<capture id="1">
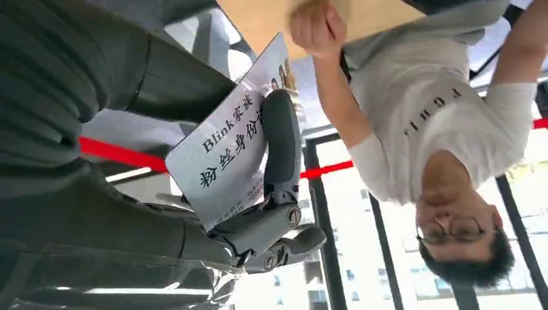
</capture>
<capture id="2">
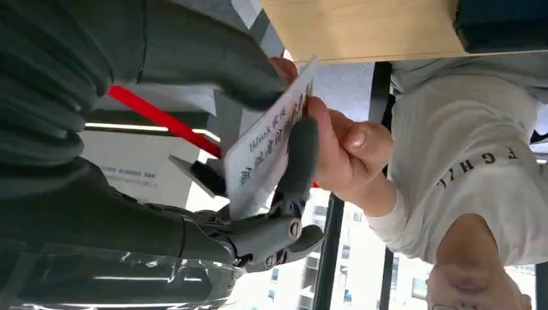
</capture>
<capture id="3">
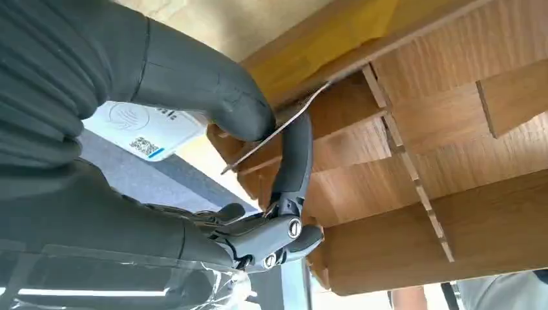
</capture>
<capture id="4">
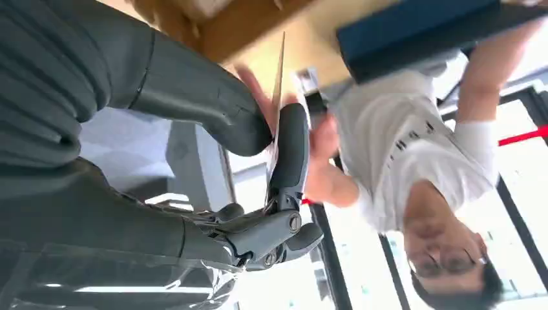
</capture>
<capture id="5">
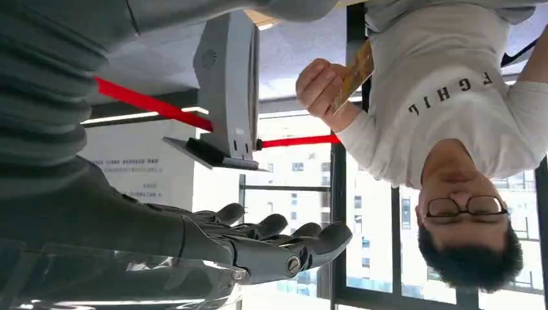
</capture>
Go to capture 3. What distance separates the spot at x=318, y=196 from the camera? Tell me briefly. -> The spot at x=318, y=196 is at a depth of 25.6 centimeters.
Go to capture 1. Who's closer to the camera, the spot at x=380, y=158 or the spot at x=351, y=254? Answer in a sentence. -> The spot at x=380, y=158 and the spot at x=351, y=254 differ in depth, and the closer of them is the spot at x=380, y=158.
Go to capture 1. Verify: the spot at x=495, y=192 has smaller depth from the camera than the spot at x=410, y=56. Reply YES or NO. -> NO
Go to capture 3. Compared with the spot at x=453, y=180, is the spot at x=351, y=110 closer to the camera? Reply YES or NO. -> YES
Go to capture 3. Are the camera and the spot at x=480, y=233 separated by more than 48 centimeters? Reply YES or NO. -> NO
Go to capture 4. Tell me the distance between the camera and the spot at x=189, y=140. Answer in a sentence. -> The z-distance from the camera to the spot at x=189, y=140 is 133.5 centimeters.
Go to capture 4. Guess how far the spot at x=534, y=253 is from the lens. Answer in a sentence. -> Looking through the camera, the spot at x=534, y=253 is about 239.8 centimeters away.
